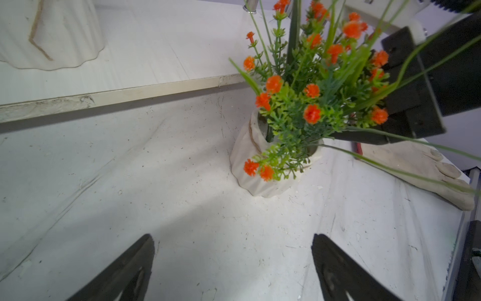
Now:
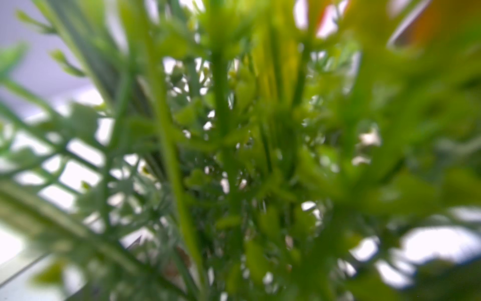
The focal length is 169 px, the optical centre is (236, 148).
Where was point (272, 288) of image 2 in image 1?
moved
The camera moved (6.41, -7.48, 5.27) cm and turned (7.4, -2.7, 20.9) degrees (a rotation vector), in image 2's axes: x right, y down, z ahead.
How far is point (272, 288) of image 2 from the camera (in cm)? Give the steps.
Match in image 1: it moved, so can't triangulate
Depth by eye ≈ 6.0 cm
